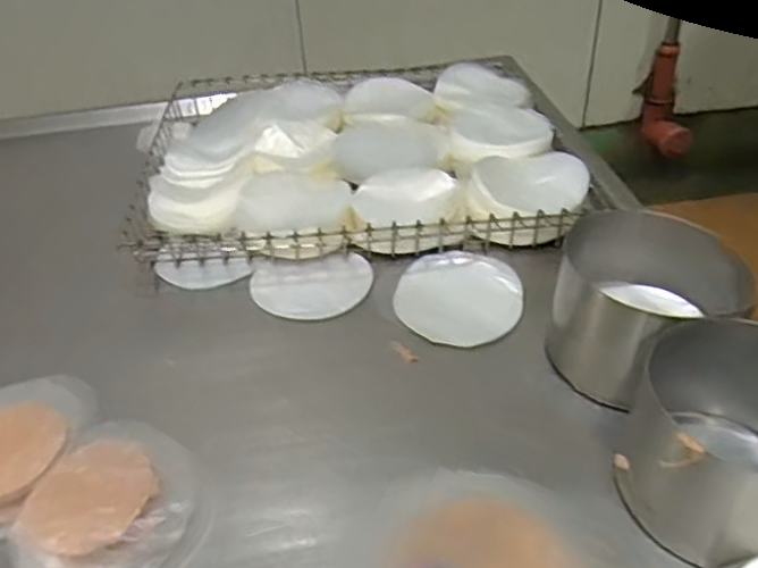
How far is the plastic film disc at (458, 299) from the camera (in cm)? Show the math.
Endpoints: (391, 299), (524, 299)
Actual size ~ 13.3 cm
Size in the image = 524 - 391 = 133 px
Focal length ~ 700 px
Depth = focal length * actual size / size in the image = 700 * 13.3 / 133 = 70.0 cm
